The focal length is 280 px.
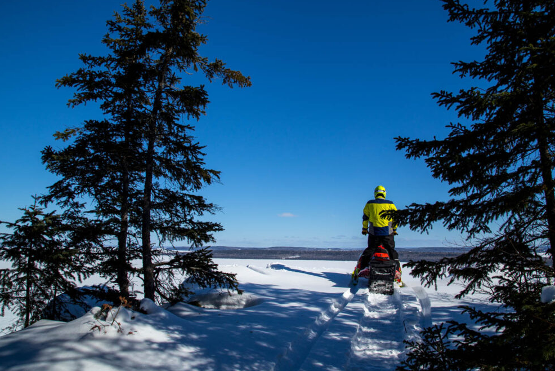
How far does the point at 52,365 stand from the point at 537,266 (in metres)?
4.89

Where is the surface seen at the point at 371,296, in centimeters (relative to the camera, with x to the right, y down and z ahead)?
(249, 293, 749)

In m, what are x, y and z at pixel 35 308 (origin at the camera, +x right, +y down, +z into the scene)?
(-5.31, 2.70, 6.19)

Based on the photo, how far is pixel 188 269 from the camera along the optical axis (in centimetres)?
620

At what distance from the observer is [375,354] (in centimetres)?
423

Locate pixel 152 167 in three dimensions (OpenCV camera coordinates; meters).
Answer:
(-2.99, -0.42, 6.76)

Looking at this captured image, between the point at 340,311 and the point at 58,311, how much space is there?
696 cm

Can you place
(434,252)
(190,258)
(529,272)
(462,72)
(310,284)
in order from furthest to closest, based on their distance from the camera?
(434,252), (310,284), (190,258), (462,72), (529,272)

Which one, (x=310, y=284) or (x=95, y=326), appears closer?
(x=95, y=326)

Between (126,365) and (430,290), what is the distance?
8199 mm

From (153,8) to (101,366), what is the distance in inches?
298

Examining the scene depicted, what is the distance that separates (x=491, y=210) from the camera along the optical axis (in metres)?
3.59

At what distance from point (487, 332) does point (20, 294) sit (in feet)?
30.4

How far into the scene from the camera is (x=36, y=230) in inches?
230

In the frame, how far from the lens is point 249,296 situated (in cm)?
722

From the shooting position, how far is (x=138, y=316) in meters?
4.21

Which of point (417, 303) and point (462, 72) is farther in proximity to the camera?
point (417, 303)

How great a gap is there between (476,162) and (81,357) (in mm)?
5088

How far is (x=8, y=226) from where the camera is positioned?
5.89 meters

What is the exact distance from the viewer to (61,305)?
723 centimetres

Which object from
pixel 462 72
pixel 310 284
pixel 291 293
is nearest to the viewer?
pixel 462 72

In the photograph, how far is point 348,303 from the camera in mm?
6727

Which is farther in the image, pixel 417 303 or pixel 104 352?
pixel 417 303
